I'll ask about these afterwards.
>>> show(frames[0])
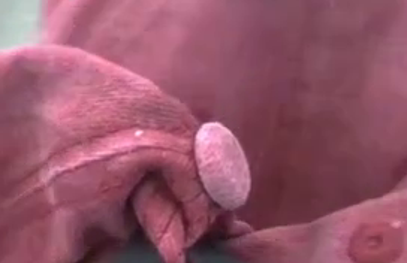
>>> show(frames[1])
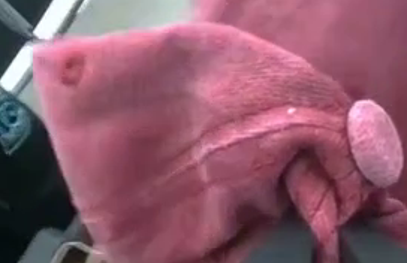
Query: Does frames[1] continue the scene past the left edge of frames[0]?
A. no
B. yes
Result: B
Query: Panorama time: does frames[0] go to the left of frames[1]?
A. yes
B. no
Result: B
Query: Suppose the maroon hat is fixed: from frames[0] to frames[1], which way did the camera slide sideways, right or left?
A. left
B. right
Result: A
